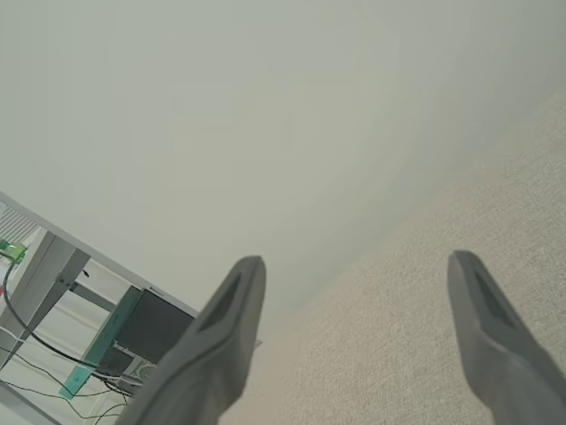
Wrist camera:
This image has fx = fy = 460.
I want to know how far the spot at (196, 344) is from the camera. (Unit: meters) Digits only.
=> 0.084
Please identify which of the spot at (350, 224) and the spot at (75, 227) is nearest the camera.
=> spot at (350, 224)
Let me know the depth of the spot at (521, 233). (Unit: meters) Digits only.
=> 0.306
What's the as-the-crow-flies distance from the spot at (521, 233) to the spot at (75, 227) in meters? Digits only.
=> 0.948
